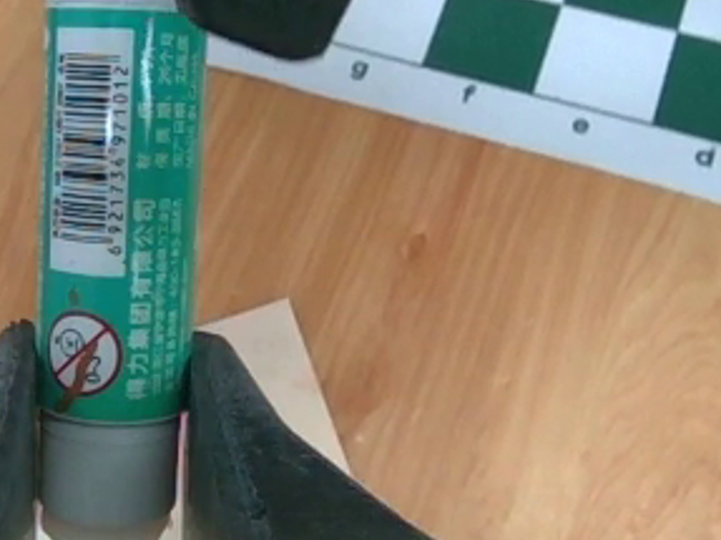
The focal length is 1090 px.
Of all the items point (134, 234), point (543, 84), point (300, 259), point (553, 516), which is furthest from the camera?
point (543, 84)

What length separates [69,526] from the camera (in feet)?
0.415

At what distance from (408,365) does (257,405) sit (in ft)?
0.725

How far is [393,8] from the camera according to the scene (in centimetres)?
38.4

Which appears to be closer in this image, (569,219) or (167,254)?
(167,254)

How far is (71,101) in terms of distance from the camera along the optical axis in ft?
0.386

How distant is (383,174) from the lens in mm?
362

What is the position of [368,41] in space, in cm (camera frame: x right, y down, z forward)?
(0.1, -7.9, 37.9)

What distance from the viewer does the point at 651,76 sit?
1.234ft

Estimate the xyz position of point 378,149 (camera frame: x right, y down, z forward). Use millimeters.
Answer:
(4, -40, 365)

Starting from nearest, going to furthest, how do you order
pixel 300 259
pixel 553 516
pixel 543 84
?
1. pixel 553 516
2. pixel 300 259
3. pixel 543 84

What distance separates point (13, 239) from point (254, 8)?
0.904 feet

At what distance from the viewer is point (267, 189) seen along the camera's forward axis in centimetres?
35.9

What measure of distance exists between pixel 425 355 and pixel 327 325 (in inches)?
1.20

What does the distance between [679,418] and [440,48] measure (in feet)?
0.456

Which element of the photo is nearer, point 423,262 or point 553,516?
point 553,516

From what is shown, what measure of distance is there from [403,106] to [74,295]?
260 millimetres

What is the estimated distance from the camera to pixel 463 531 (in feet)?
1.053

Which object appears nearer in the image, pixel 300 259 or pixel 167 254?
pixel 167 254

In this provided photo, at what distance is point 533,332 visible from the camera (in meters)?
0.344

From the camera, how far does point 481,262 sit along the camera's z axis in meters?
0.351

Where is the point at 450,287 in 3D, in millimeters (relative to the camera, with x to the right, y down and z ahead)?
(26, 5, 348)

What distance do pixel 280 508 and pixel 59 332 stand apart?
4.4 centimetres
